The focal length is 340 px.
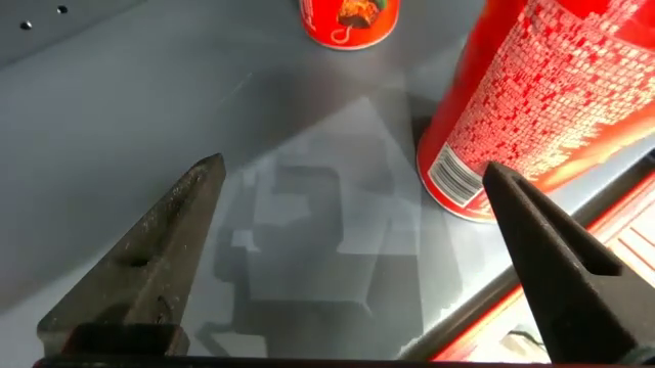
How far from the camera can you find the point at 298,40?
0.705ft

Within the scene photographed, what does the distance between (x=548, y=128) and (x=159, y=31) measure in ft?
0.757

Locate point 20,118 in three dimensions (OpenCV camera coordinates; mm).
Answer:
(-181, -43, 196)

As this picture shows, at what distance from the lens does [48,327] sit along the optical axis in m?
0.064

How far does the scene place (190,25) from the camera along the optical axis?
221 millimetres

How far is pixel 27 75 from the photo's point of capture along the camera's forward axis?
0.208 meters

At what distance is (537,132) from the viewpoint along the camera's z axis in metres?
0.111

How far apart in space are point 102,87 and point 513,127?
22.4cm

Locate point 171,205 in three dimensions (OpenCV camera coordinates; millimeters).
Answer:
(-45, 4, 96)

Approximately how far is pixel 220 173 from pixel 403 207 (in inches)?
3.70

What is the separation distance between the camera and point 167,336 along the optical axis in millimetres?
66

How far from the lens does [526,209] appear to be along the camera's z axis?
0.099 meters

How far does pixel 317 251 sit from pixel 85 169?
5.38 inches

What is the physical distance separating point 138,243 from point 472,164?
124mm

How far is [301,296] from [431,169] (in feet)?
0.288

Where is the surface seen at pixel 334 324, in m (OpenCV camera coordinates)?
(0.003, 0.061, 0.153)

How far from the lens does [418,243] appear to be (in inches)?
6.54

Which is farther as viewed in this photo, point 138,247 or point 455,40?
point 455,40

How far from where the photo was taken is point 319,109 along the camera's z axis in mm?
195

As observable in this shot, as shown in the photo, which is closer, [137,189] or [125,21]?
[137,189]

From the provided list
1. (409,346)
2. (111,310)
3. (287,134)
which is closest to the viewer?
(111,310)

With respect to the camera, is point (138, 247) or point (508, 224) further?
point (508, 224)

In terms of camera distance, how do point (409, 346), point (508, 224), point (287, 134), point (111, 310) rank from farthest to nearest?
point (287, 134) > point (409, 346) > point (508, 224) > point (111, 310)
